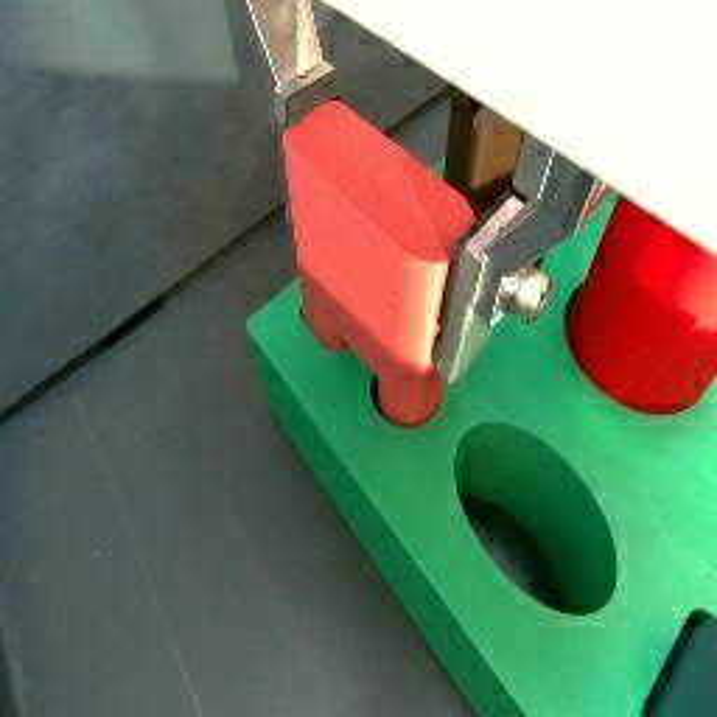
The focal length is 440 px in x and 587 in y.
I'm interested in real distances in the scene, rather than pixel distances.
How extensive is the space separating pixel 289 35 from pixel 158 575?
0.552 ft

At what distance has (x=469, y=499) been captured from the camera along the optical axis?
0.197 meters

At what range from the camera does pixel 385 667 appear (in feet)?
0.552

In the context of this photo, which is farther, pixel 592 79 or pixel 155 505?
pixel 155 505

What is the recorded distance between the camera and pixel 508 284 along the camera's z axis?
108 millimetres

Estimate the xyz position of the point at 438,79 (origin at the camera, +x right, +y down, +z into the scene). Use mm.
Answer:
(68, -162, 335)

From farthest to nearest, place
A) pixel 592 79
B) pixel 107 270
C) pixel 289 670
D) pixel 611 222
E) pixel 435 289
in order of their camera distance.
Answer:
1. pixel 107 270
2. pixel 289 670
3. pixel 611 222
4. pixel 435 289
5. pixel 592 79

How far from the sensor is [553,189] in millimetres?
91

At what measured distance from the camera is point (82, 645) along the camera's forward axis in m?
0.178

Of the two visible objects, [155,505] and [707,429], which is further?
[155,505]

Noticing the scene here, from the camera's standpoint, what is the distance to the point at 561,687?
118 millimetres

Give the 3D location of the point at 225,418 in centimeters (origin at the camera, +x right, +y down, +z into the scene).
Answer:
(-6.3, 2.2, 22.3)

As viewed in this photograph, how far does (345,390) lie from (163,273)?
0.148 meters

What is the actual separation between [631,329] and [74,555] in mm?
234

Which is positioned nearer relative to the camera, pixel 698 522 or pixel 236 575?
pixel 698 522

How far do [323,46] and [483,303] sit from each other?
0.240m

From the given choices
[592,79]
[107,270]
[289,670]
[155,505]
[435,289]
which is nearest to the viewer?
[592,79]

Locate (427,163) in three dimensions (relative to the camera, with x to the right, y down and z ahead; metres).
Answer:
(0.055, -0.105, 0.310)

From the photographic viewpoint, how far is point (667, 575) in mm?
129

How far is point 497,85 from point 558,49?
0.037 feet

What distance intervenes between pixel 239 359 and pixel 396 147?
13.8 cm

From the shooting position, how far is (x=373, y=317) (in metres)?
0.139

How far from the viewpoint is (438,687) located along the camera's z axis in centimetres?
16.4
